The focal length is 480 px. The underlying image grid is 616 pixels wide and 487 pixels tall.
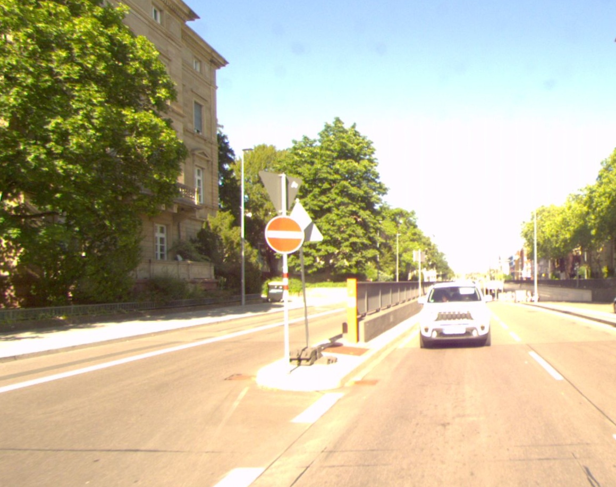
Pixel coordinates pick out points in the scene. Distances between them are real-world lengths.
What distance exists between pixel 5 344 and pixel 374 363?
9116 mm

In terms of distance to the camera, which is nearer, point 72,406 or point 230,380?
point 72,406

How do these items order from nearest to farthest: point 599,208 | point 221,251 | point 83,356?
point 83,356 → point 221,251 → point 599,208

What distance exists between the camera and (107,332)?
1678cm

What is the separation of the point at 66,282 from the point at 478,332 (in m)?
13.8

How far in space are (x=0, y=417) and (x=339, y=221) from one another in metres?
31.7

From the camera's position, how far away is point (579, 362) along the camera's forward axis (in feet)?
26.9

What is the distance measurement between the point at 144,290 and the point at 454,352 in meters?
15.3

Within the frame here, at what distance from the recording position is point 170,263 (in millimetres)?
25151

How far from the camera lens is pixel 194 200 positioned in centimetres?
2882

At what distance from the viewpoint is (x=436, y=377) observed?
8.50m

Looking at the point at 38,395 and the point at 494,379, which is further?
the point at 38,395

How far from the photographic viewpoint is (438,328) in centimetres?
1108

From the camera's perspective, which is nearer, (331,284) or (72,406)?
(72,406)

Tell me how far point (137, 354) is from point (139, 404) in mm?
5242

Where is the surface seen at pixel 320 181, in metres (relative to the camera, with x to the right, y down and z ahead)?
(1.46, -4.88, 40.31)

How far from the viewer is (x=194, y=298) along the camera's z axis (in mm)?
24798

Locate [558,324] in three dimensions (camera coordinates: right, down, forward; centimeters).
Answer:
(894, 283, 1564)

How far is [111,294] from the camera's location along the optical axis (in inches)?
786

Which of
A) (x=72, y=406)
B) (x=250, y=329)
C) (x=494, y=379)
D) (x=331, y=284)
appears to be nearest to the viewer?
(x=494, y=379)

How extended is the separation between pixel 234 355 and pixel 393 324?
6799 mm

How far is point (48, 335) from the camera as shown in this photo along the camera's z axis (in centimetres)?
1608

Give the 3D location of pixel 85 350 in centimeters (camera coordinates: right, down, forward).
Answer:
(-492, 261, 1341)
